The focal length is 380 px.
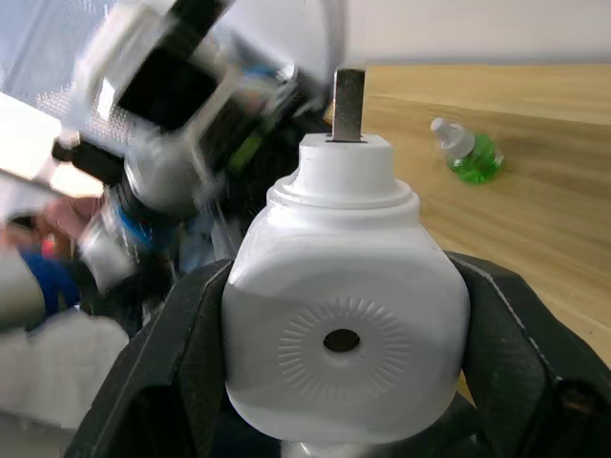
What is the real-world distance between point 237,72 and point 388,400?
0.492 ft

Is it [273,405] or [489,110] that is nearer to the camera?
[273,405]

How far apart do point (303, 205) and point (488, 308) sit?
0.144 ft

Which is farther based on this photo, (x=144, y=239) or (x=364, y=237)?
(x=144, y=239)

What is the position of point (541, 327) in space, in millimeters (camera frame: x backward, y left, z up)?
(-63, -40, -17)

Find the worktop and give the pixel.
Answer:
(465, 153)

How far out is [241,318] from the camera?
0.079 metres

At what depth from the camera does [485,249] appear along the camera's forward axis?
339mm

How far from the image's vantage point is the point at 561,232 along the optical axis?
0.295 m

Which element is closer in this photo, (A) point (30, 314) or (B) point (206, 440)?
(B) point (206, 440)

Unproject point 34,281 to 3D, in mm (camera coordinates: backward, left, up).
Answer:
(-310, 228, -47)

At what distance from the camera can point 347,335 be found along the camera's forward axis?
0.085 m

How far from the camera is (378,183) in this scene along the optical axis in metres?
0.079

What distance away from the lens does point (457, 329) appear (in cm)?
8.0

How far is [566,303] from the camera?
0.907 feet

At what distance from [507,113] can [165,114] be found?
33.8 centimetres

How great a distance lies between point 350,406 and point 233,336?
33 millimetres

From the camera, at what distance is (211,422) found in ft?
0.239
